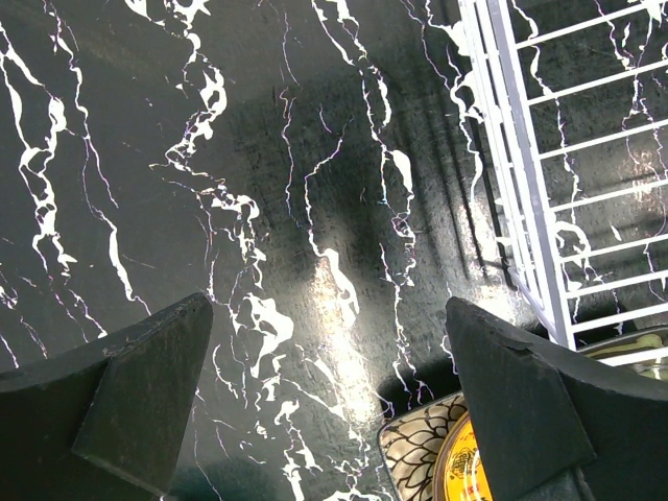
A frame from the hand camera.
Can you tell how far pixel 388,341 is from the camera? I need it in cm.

about 26.5 cm

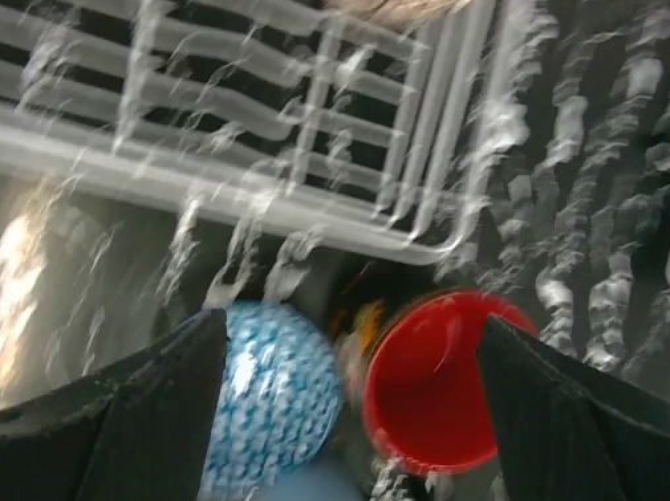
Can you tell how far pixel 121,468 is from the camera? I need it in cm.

about 8.4 cm

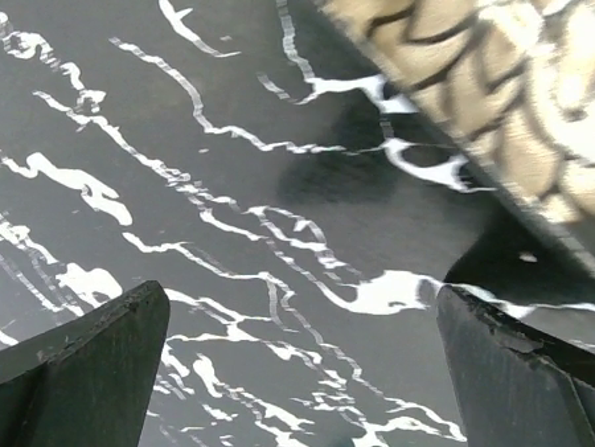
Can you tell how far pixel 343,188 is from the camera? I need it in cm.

about 15.0 cm

